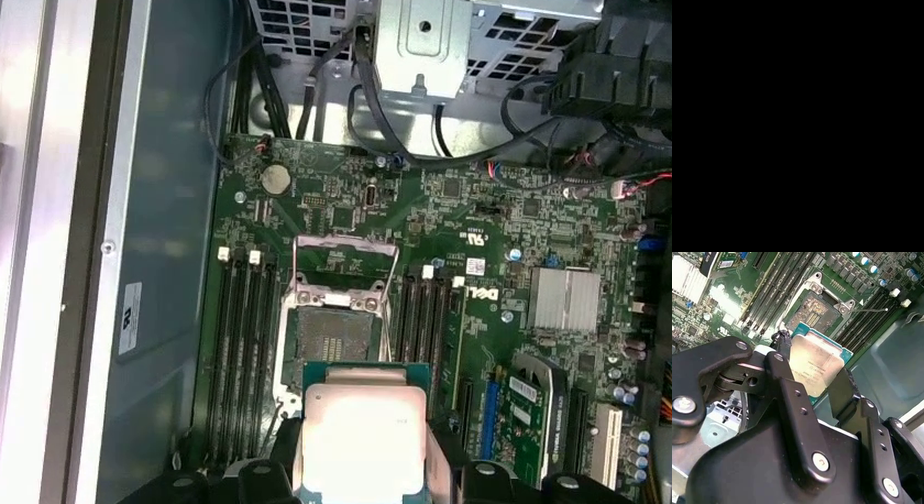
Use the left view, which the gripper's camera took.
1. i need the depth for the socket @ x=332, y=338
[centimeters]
approx. 30.1 centimeters
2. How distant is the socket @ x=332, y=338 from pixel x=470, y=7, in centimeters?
approx. 21.5 centimeters
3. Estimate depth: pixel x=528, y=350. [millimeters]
approx. 308 millimeters
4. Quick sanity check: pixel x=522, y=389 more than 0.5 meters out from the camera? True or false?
false
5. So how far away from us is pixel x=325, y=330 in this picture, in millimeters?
approx. 301 millimeters
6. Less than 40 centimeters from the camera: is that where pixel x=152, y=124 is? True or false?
true
